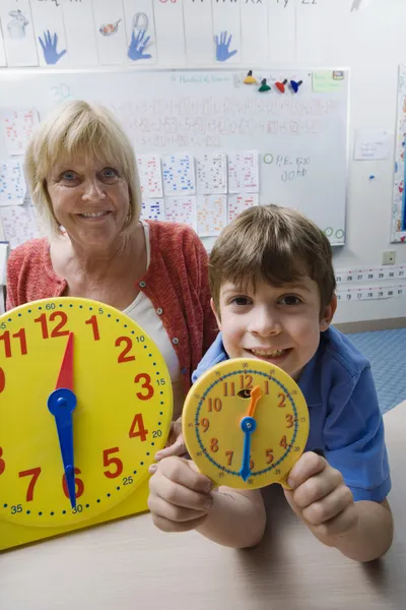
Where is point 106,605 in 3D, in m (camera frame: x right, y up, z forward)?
(-0.11, -0.35, 0.50)

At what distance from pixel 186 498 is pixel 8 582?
0.29 metres

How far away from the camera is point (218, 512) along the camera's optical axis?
53cm

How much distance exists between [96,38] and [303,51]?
113 cm

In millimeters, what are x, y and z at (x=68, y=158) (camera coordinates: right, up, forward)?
(-275, 300, 874)

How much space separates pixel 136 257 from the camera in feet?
3.46

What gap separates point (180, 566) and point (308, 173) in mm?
2432

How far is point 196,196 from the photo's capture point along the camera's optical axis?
2.48m

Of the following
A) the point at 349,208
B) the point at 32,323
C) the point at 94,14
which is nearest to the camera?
the point at 32,323

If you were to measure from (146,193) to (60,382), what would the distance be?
6.78 feet

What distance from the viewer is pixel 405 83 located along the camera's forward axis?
258cm

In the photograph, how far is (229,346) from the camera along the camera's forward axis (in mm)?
587

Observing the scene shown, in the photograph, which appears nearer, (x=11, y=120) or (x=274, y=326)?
(x=274, y=326)

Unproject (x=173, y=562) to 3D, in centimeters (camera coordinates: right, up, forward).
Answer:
(-4, -33, 55)

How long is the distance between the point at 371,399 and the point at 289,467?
0.76 feet

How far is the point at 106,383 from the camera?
0.51 metres

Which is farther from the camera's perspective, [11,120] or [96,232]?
[11,120]

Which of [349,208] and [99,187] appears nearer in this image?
[99,187]

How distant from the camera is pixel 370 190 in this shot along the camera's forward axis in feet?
8.97

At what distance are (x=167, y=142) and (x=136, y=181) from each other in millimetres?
1511

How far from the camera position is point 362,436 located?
602 millimetres

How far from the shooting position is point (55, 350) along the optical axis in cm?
49

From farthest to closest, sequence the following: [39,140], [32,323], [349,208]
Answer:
[349,208], [39,140], [32,323]
